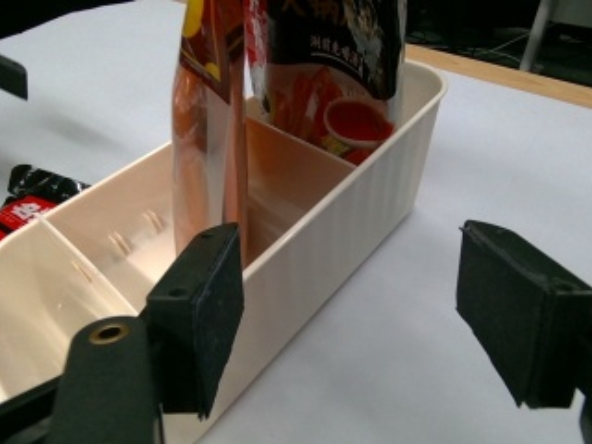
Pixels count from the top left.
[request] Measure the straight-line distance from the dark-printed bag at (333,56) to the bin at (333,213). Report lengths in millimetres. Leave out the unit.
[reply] 89
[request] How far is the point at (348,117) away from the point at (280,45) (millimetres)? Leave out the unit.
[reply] 62
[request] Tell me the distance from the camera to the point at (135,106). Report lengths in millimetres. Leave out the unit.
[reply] 404
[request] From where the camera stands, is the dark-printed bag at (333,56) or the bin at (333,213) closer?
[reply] bin
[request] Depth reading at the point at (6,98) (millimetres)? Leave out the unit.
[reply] 438
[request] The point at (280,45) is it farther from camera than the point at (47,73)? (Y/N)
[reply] N
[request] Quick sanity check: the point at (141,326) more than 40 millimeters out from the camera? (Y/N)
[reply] Y
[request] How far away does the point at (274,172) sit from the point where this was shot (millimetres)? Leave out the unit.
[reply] 268
